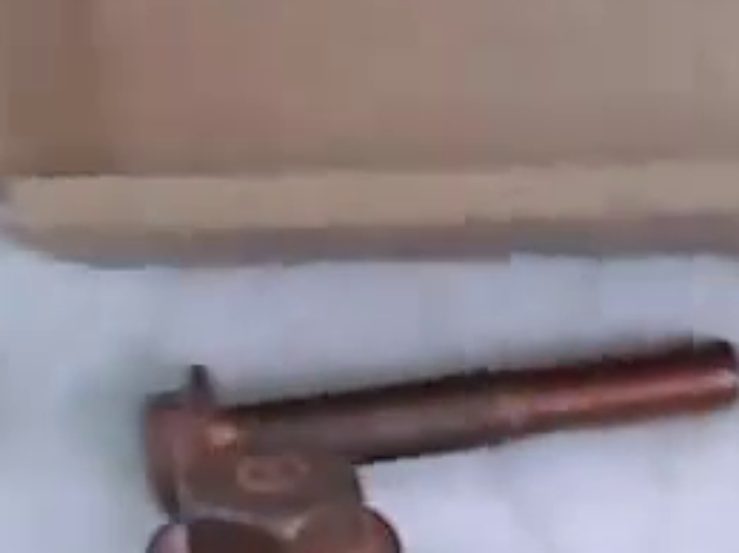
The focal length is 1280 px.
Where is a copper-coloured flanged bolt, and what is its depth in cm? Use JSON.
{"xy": [472, 411], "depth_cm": 16.5}
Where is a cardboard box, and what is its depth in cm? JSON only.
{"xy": [292, 15], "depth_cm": 17.7}
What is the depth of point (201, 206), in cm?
13.4
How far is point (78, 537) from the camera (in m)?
0.17
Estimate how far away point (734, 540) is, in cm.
17.3
